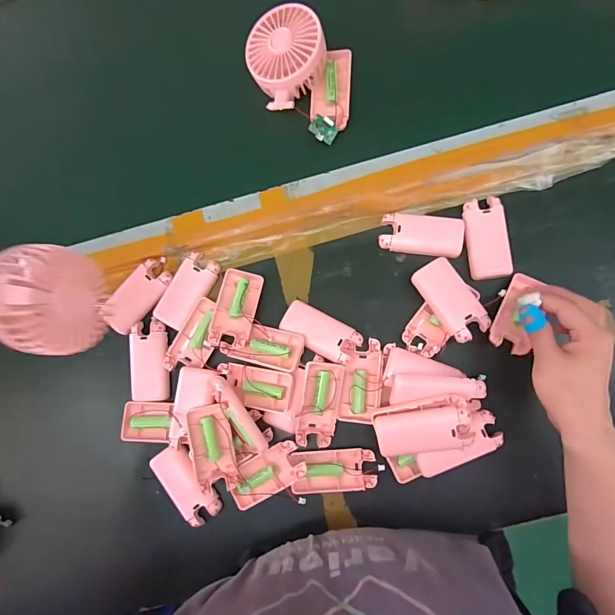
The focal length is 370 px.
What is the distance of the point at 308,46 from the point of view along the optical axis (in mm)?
435

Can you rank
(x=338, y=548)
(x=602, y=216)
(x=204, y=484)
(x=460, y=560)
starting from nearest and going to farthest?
(x=460, y=560) < (x=338, y=548) < (x=204, y=484) < (x=602, y=216)

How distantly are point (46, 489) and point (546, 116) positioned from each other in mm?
753

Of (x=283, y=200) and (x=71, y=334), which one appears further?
(x=283, y=200)

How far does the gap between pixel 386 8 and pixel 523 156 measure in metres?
0.297

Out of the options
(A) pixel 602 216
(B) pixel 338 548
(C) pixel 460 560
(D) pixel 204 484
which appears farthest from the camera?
(A) pixel 602 216

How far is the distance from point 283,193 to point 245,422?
0.874 feet

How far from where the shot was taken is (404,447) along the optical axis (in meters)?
0.367

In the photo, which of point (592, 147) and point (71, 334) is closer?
point (71, 334)

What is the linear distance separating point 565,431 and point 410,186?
0.300 meters

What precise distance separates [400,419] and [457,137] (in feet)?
1.056

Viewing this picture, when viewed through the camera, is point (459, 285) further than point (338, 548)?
Yes

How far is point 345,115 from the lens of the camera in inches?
18.19

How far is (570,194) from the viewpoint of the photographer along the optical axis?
0.452 metres

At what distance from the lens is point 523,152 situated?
0.449m

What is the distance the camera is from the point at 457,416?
35.5cm

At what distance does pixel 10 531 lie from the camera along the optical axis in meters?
0.416

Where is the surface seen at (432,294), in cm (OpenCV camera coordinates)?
(13.9, -1.2, 42.2)

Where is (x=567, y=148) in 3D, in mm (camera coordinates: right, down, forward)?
(292, -175, 444)

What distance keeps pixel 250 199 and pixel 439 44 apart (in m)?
0.367

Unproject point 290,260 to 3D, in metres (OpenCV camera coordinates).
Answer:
(-0.021, -0.054, 0.465)

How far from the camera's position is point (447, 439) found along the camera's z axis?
1.168 ft

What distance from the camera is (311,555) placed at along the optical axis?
312 mm
